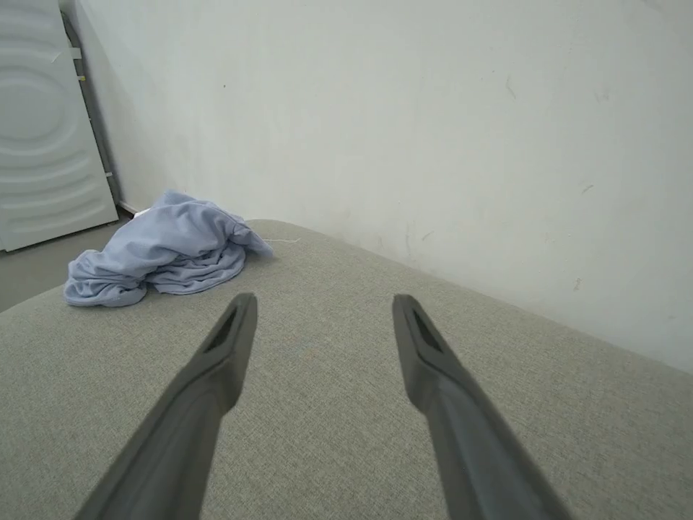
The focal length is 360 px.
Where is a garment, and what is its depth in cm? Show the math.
Location: (162, 253)
Edges: (68, 304), (236, 216)
Size in pixels = sqrt((236 - 68)**2 + (304 - 216)**2) = 190 px
Real size ~ 21.6 cm
Depth = focal length * real size / size in pixels = 360 * 21.6 / 190 = 40.9 cm
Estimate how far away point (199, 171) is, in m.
1.049
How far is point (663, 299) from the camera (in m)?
0.402
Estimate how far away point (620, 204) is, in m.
0.400
